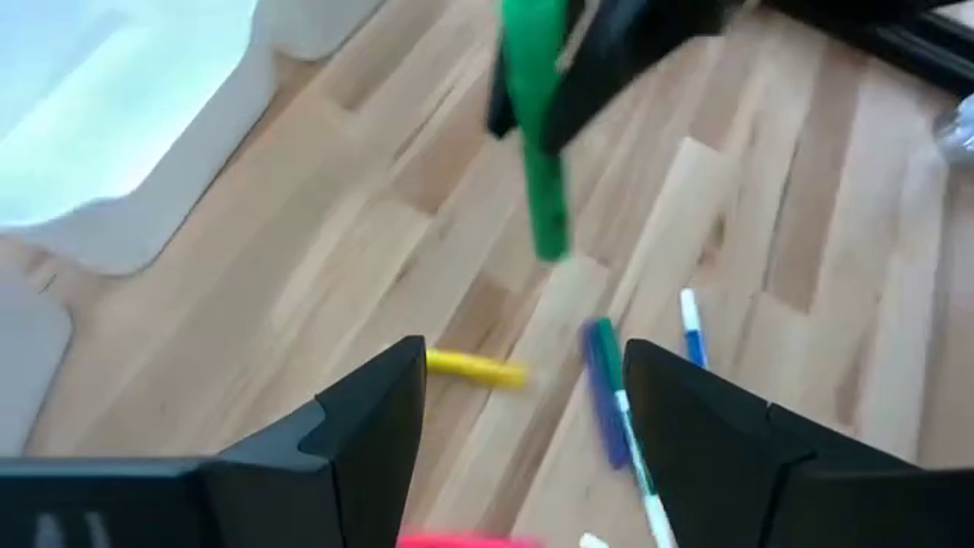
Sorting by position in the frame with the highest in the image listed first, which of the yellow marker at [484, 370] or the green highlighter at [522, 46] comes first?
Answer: The green highlighter.
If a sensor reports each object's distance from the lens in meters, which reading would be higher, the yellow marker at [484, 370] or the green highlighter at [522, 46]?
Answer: The yellow marker.
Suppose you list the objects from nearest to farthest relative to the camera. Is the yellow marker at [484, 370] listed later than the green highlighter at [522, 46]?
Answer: Yes.
